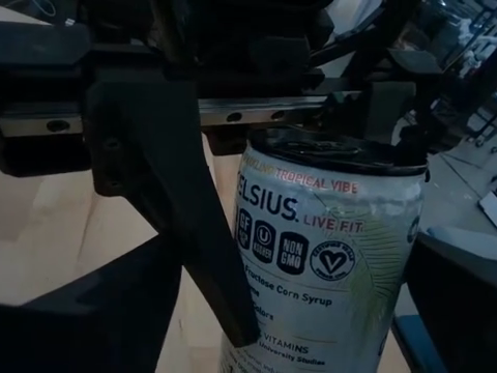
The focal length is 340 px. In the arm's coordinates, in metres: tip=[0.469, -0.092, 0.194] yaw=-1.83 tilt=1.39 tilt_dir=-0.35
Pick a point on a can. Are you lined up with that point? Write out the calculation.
Can: at (324, 258)
Spot straight below the gripper: (300, 248)
Error right in the image ≈ -0.003 m
Error up in the image ≈ -0.021 m
Image right, in the arm's axes = (cos(yaw), sin(yaw)) = (cos(-1.83), sin(-1.83)) = (-0.256, -0.967)
Image up, in the arm's axes = (-sin(yaw), cos(yaw)) = (0.967, -0.256)
Move = error right × image right + error up × image up = -0.003 × (-0.256, -0.967) + (-0.021) × (0.967, -0.256) = (-0.020, 0.008) m
Target = tip + move = (0.469, -0.092) + (-0.020, 0.008) = (0.449, -0.084) m
Distance to move = √((-0.020)² + 0.008²) = 0.022 m
Lined up (within 0.02 m)? 0.022 ≥ 0.02, so no
